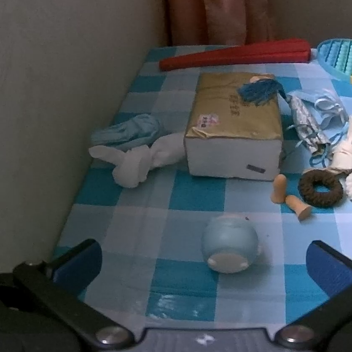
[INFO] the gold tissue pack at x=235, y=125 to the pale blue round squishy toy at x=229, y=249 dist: 12.7 centimeters.
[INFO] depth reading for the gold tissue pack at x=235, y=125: 30.5 centimeters.
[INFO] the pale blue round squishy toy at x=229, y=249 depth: 23.2 centimeters.
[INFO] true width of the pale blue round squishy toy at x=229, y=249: 4.5 centimeters.
